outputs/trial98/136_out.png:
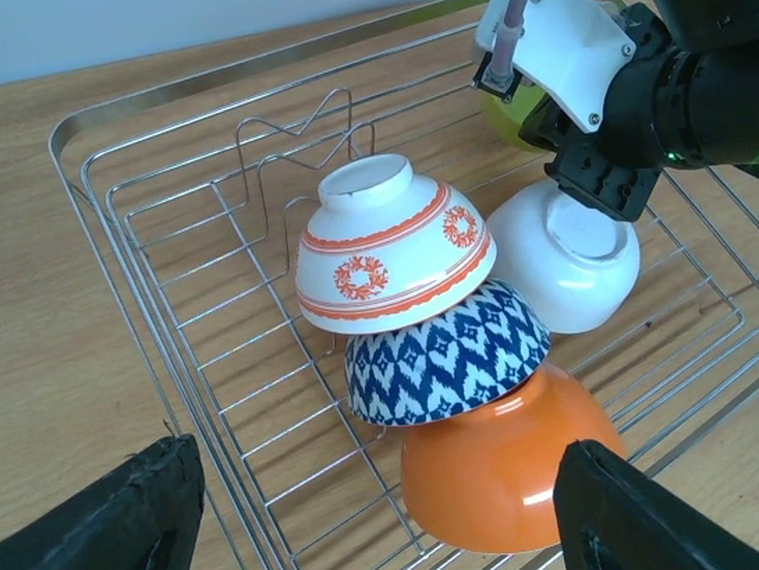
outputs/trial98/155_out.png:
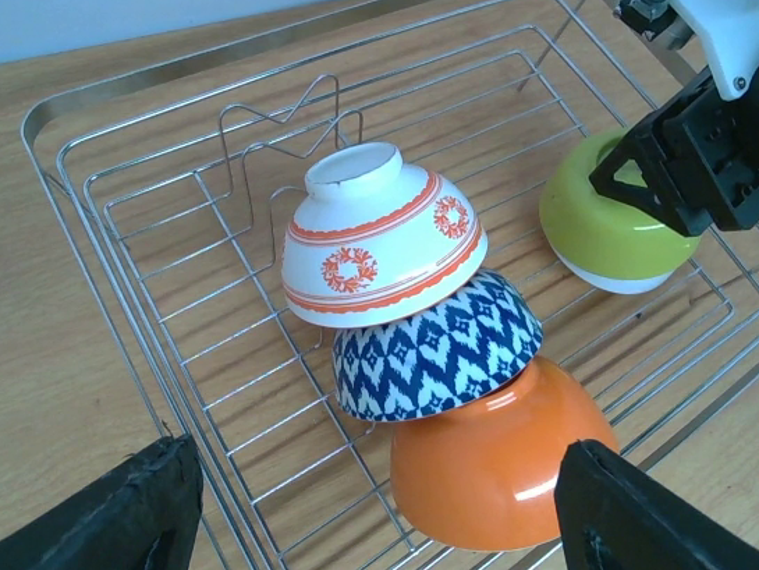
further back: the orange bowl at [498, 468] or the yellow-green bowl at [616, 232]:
the yellow-green bowl
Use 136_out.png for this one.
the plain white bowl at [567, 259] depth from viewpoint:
34 cm
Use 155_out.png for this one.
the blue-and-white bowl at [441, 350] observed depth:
24 cm
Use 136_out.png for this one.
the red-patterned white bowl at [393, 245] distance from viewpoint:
26 cm
